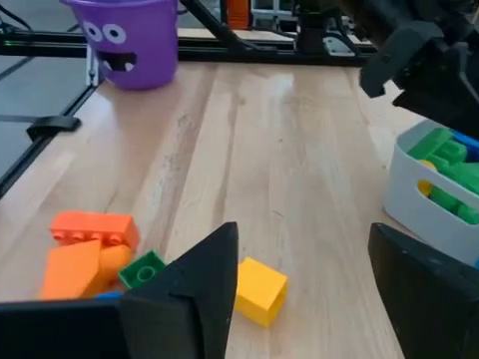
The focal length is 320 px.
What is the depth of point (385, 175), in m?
0.381
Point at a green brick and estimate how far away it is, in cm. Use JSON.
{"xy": [138, 273], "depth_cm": 24.9}
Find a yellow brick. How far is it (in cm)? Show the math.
Position in the image: (261, 283)
Endpoints: (244, 315), (269, 268)
Apparent span = sqrt((269 - 244)**2 + (315 - 268)**2) = 53 px
Physical span ~ 3.9 cm
Depth = focal length * physical span / apparent span = 320 * 3.9 / 53 = 23.5 cm
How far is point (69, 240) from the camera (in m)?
0.268
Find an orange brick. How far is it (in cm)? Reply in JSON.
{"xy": [78, 225], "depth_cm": 26.5}
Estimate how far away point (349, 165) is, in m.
0.390
